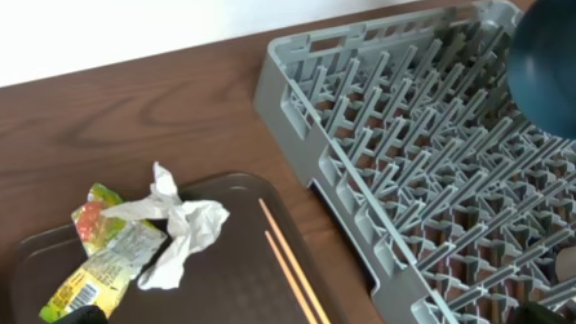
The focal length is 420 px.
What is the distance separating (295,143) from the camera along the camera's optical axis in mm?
530

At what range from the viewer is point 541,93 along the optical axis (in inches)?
18.21

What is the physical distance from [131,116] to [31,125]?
11.1 centimetres

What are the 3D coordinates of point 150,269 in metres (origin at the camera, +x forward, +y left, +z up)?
(0.428, 0.139, -0.109)

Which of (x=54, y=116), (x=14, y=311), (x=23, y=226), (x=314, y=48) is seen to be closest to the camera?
(x=14, y=311)

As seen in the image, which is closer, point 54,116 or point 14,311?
point 14,311

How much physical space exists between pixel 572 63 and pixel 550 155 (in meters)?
0.25

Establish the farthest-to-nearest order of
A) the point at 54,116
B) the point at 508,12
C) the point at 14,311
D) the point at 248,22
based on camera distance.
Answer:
the point at 508,12, the point at 248,22, the point at 54,116, the point at 14,311

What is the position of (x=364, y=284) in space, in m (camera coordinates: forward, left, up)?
(0.482, -0.090, -0.144)

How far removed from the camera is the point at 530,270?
1.689ft

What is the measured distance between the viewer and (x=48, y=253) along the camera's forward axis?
0.43 m

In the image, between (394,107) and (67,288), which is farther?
(394,107)

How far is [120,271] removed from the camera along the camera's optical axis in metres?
0.41

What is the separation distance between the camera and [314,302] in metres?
0.45

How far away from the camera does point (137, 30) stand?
1.877ft

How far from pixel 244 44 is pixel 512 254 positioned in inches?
19.35

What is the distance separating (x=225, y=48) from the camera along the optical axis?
2.150 ft

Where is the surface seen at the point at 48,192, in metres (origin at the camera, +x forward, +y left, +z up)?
(0.471, 0.263, -0.034)

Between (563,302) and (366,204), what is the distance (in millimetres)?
285

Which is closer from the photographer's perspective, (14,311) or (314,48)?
(14,311)

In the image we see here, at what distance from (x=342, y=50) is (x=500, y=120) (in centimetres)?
28.7

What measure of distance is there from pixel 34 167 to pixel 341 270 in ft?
1.21

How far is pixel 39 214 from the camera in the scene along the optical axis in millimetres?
456
